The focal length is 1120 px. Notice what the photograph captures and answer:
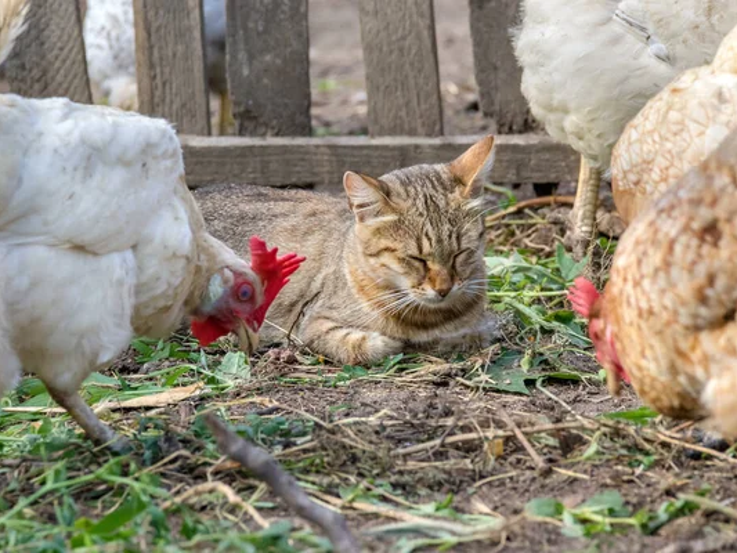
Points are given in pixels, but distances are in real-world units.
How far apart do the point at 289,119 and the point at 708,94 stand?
2443 mm

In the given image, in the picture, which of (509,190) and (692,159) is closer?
(692,159)

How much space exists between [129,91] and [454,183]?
2976mm

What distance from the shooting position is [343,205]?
5.13 meters

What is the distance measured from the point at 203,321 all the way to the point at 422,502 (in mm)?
1098

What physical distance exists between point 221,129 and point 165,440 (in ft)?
12.1

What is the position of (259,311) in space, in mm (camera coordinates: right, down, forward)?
(-367, 118, 3777)

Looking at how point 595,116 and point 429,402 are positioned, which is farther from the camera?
point 595,116

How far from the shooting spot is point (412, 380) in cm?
416

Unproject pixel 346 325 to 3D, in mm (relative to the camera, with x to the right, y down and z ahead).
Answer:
(-89, 198, 4543)

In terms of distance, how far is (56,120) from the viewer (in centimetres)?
306

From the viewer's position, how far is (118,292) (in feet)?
10.1

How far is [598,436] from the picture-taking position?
3360mm

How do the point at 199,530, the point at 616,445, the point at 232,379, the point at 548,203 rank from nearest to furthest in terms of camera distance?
1. the point at 199,530
2. the point at 616,445
3. the point at 232,379
4. the point at 548,203

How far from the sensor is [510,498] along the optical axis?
306 cm

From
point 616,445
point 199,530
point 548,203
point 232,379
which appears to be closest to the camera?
point 199,530

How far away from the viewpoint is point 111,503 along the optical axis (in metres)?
3.01

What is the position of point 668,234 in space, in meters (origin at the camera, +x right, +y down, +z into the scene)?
(0.74, -0.10, 2.78)

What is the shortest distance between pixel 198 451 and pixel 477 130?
13.4 feet

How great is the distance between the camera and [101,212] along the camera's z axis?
3.01m

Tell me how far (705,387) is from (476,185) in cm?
194

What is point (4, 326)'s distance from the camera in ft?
9.43

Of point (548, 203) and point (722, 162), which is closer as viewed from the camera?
point (722, 162)
